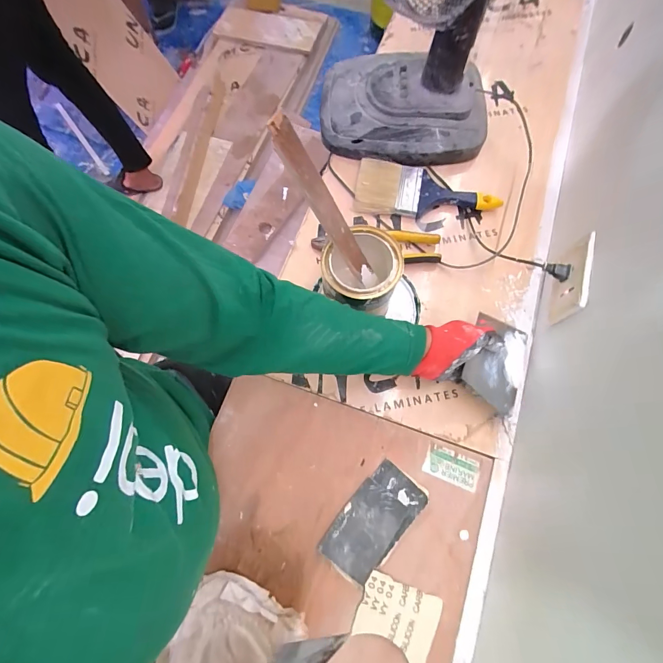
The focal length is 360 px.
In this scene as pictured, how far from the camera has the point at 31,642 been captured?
0.184 m

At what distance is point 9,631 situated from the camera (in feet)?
0.567

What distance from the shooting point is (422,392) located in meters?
0.541

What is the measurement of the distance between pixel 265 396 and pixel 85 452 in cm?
34.9

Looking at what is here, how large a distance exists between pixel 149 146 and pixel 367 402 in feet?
6.338

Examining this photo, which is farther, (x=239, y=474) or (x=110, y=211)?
(x=239, y=474)

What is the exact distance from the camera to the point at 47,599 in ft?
0.614

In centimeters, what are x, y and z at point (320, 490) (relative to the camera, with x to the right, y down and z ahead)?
(-1.5, 22.2, 49.7)

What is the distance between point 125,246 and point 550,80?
35.92 inches

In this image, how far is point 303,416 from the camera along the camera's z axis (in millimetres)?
532

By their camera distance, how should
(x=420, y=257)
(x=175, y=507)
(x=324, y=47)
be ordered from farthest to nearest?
(x=324, y=47), (x=420, y=257), (x=175, y=507)

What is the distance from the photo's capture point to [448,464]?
513 millimetres

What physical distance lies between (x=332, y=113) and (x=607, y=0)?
0.648 metres

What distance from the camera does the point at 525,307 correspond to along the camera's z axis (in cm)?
58.4

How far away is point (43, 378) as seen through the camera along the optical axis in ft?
0.571

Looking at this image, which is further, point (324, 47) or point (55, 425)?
point (324, 47)

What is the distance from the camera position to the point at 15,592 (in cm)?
17.1

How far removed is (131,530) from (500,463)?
0.469 metres

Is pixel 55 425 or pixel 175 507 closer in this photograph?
pixel 55 425

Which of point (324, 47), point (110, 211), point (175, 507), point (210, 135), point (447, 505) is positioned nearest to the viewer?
point (110, 211)

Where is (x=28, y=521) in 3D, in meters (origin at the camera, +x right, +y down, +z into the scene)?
(-0.142, 0.089, 0.166)

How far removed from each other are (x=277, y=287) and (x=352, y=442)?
10.48 inches

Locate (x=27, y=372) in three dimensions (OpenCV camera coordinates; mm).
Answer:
(-143, 19, 167)
